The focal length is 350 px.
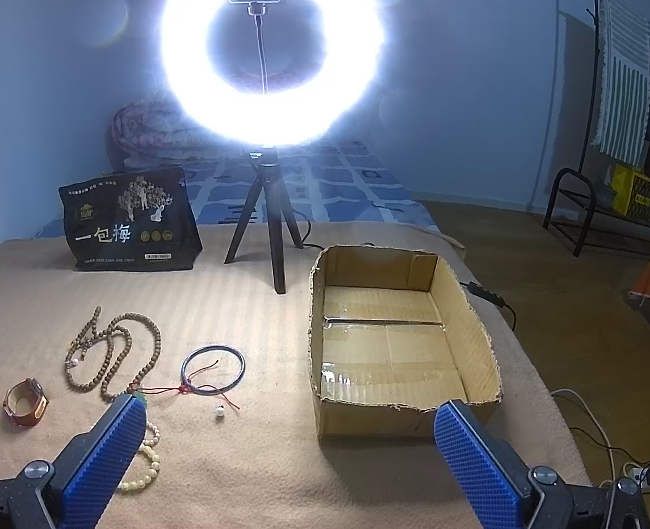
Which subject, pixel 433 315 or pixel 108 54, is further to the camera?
pixel 108 54

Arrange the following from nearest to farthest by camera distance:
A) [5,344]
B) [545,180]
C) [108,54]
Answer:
[5,344] → [108,54] → [545,180]

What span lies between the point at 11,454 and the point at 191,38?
535 mm

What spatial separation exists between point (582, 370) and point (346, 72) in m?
1.015

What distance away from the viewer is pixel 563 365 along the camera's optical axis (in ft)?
2.728

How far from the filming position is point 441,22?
4.639 ft

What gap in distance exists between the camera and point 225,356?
37.1 centimetres

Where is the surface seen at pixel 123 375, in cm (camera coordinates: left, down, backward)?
(22.3, 12.1, -32.7)

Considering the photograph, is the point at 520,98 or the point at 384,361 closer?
the point at 384,361

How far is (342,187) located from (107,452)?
939 mm

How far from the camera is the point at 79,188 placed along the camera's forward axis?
18.07 inches

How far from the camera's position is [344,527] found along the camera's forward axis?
0.215 meters

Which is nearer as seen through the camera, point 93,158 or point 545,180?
point 93,158

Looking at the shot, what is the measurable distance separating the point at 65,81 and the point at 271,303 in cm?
97.7

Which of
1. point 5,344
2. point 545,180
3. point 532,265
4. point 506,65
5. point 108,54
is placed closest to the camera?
point 5,344

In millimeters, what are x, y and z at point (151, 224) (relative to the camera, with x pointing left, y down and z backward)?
(270, -68, -501)

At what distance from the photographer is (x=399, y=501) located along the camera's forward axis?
23.7cm

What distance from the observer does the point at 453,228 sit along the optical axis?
63.07 inches

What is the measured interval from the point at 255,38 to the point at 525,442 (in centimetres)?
56.2

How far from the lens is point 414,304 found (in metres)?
0.465

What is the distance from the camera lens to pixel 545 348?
2.937ft

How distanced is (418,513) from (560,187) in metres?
2.102

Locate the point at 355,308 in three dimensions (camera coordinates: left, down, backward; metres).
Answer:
(-0.040, 0.057, -0.450)
